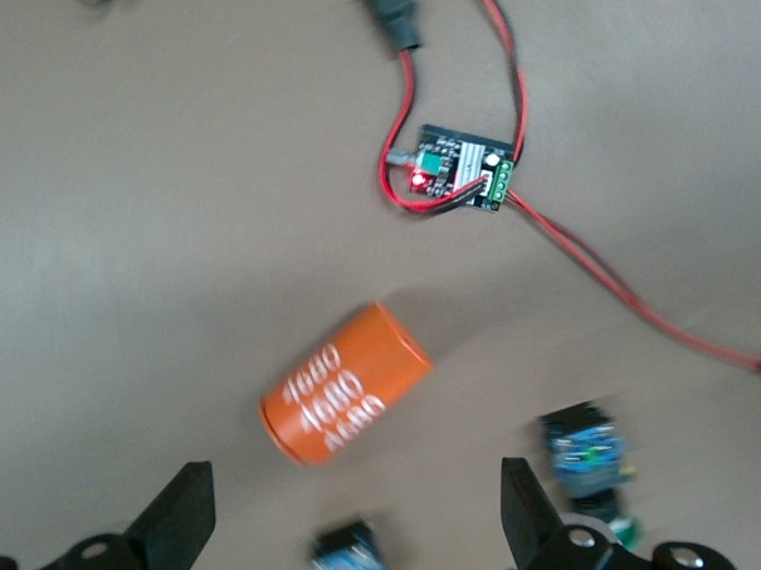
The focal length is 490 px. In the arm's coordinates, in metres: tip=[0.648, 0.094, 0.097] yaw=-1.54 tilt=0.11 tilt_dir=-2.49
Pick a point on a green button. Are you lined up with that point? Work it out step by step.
Green button: pixel (588, 448)
Spot straight below the gripper: (360, 391)
Gap right in the picture ≈ 0.123 m
Gap up in the picture ≈ -0.046 m
Picture right, in the arm's axes = (cos(yaw), sin(yaw)) = (cos(-1.54), sin(-1.54)) = (0.031, -1.000)
Picture up, in the arm's axes = (-sin(yaw), cos(yaw)) = (1.000, 0.031)
Move = gap right × picture right + gap up × picture up = 0.123 × (0.031, -1.000) + (-0.046) × (1.000, 0.031) = (-0.042, -0.124) m
Target = tip + move = (0.648, 0.094) + (-0.042, -0.124) = (0.606, -0.030) m
Length of the move = √((-0.042)² + (-0.124)²) = 0.131 m
Lined up (within 0.02 m)? 0.131 ≥ 0.02, so no
